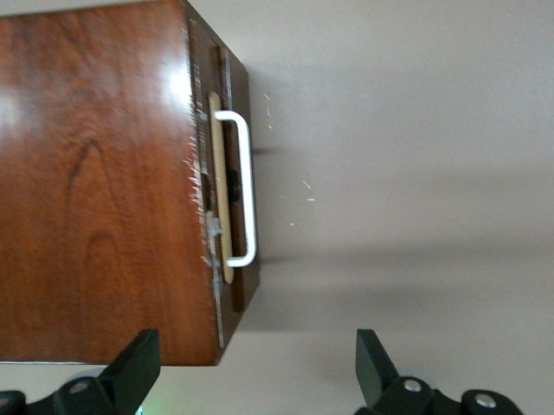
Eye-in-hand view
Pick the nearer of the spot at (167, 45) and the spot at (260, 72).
spot at (167, 45)
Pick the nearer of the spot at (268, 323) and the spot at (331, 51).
spot at (331, 51)
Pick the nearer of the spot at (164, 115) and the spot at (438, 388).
spot at (164, 115)
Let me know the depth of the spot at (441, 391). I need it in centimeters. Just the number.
53.1
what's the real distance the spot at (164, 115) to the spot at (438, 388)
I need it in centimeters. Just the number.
56.4
